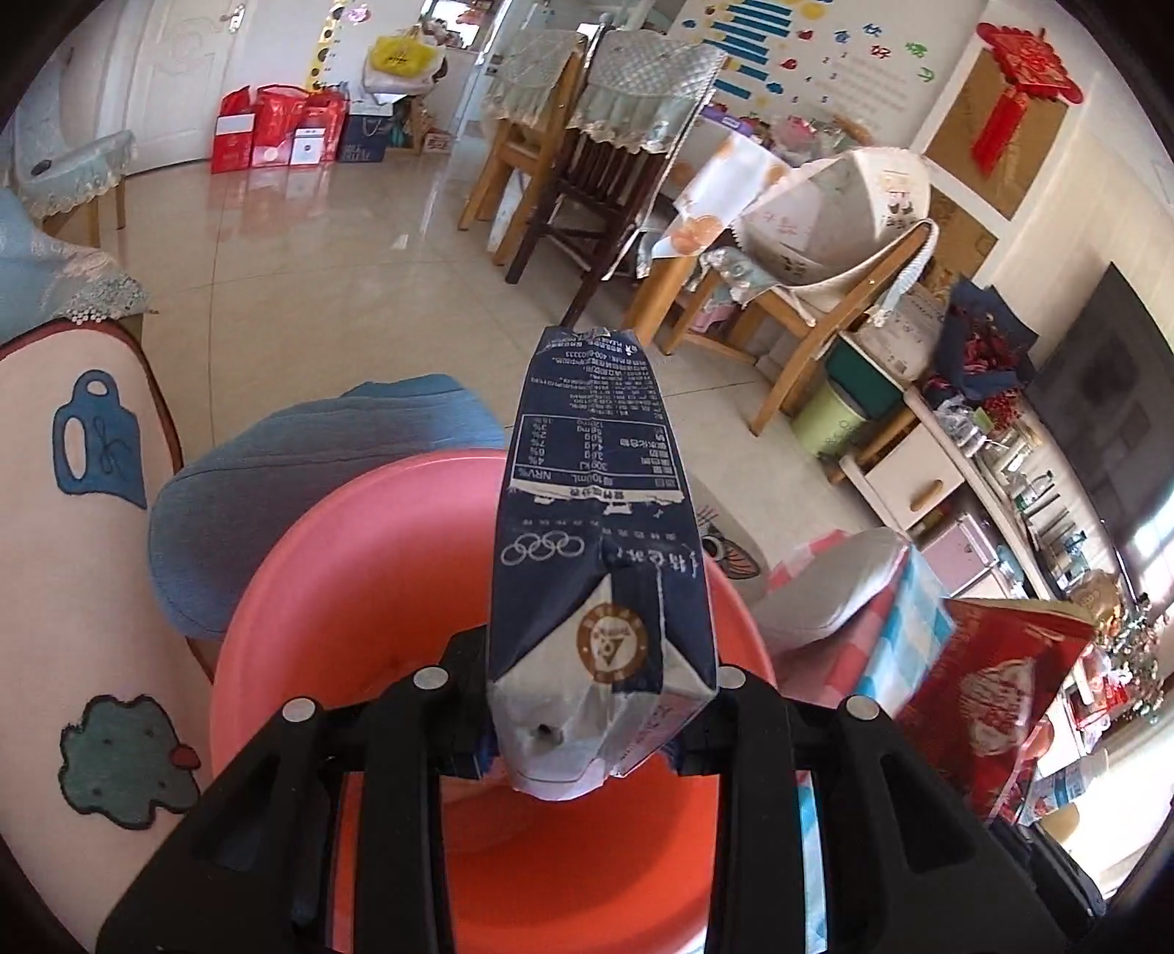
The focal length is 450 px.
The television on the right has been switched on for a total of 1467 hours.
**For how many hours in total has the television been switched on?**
1467 hours

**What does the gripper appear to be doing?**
It seems to be putting an empty carton into a plastic bin or basin.

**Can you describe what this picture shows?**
A black gripper holds a crumpled dark blue and white carton over a pink-red plastic container in a cluttered living room with chairs, a table and a TV.

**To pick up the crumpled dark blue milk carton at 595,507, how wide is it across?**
The estimated width of the crumpled dark blue milk carton at 595,507 is 0.038 m.

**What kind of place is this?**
A home living room with a shiny tiled floor

